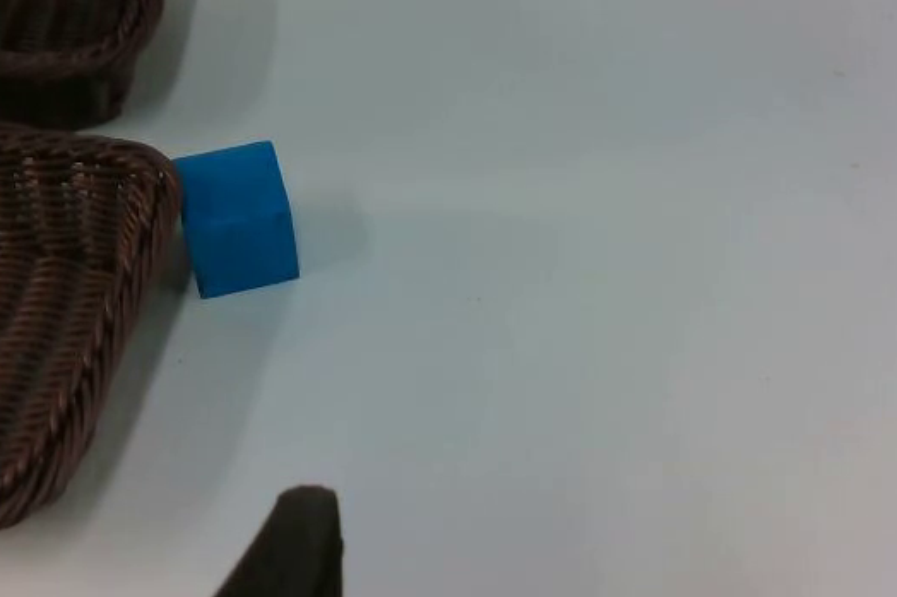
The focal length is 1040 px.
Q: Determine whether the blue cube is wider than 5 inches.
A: No
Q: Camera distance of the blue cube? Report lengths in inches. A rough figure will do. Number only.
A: 18
